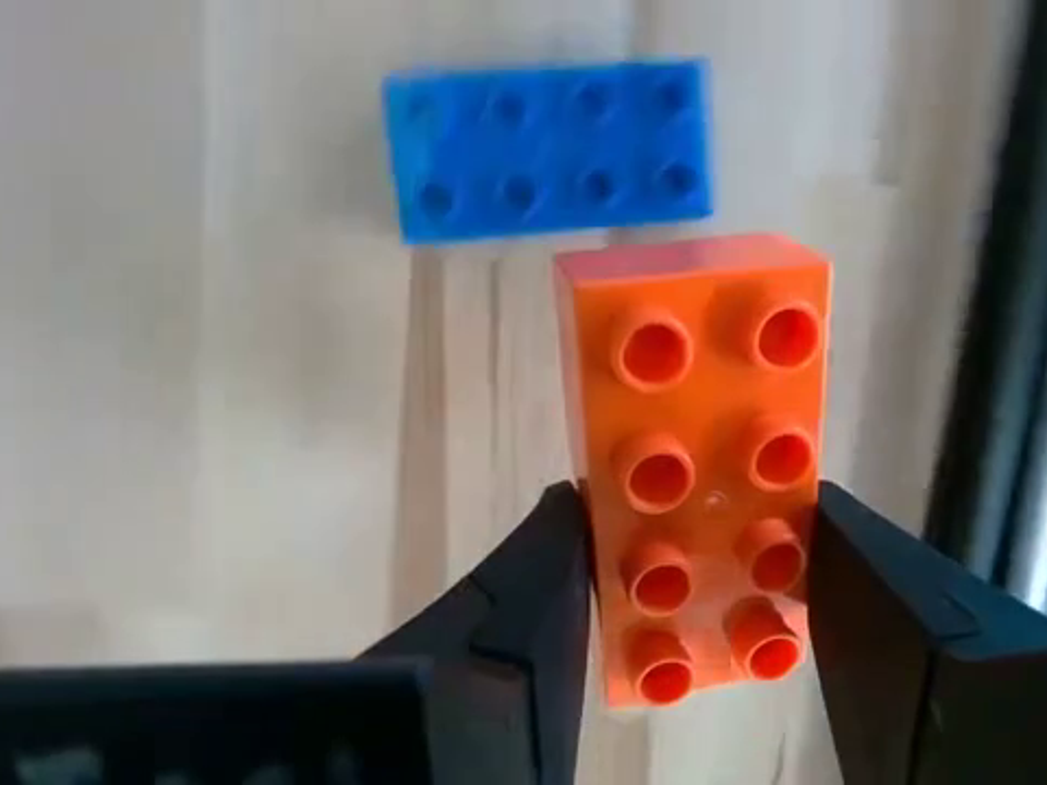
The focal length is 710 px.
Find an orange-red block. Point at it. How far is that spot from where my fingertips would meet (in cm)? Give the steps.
Where the fingertips would meet: pixel (692, 514), depth ~ 10.9 cm
Orange-red block: pixel (692, 317), depth ~ 8.1 cm
Forward = object depth - fingertip depth = 8.1 - 10.9 = -2.8 cm
Right of the fingertips ~ -0.3 cm
Down from the fingertips ~ -2.7 cm
Straight-line distance = sqrt(forward**2 + right**2 + down**2) = sqrt((-2.8)**2 + (-0.3)**2 + (-2.7)**2) = 3.9 cm
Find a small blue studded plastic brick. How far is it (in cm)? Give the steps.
Location: (533, 149)
Edges: (393, 160), (702, 134)
Size in the image = sqrt((702 - 393)**2 + (160 - 134)**2) = 310 px
True size ~ 6.3 cm
Distance from the camera = focal length * true size / size in the image = 710 * 6.3 / 310 = 14.4 cm
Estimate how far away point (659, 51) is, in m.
0.164
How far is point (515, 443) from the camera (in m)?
0.175
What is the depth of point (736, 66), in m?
0.168
